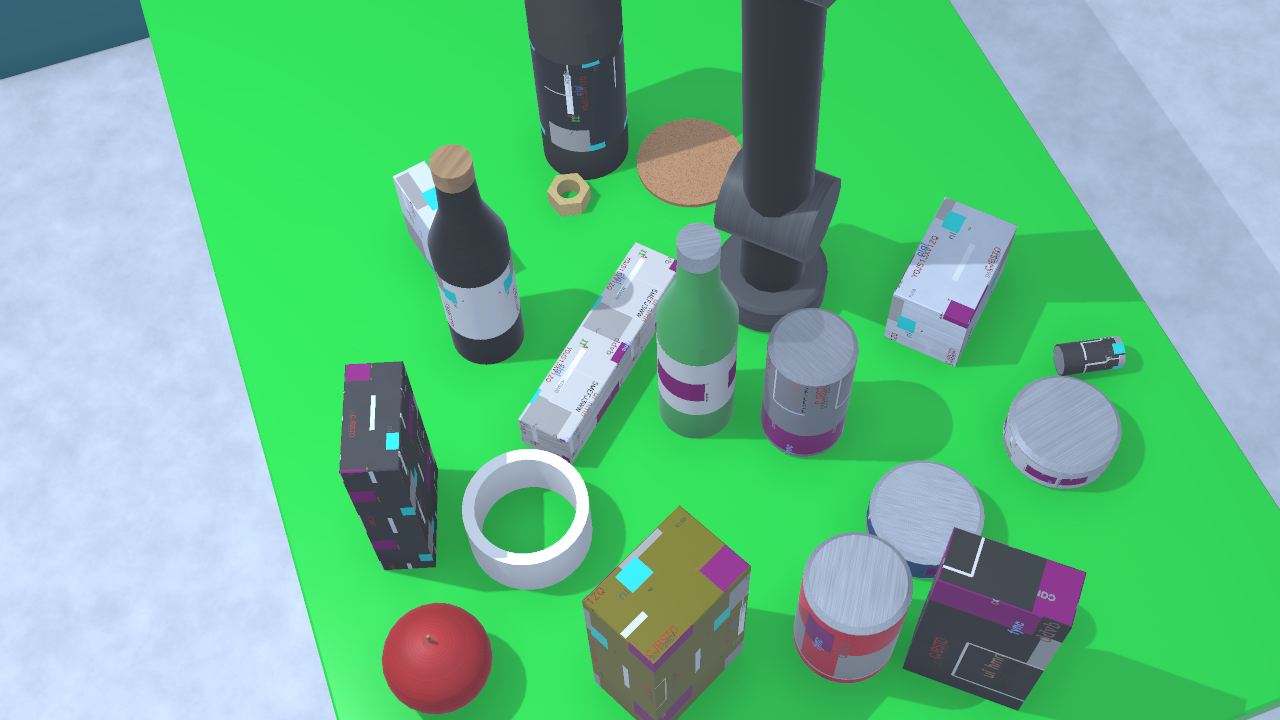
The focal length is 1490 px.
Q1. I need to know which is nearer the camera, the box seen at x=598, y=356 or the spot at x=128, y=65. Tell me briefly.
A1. The box seen at x=598, y=356, by the look of it.

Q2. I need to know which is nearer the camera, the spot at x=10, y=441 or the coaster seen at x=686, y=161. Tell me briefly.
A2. The coaster seen at x=686, y=161, by the look of it.

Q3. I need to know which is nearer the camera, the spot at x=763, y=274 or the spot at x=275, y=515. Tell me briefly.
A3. The spot at x=763, y=274, by the look of it.

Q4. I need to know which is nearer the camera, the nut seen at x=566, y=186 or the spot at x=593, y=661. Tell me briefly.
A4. The spot at x=593, y=661, by the look of it.

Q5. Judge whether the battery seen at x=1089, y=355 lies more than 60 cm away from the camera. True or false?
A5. true

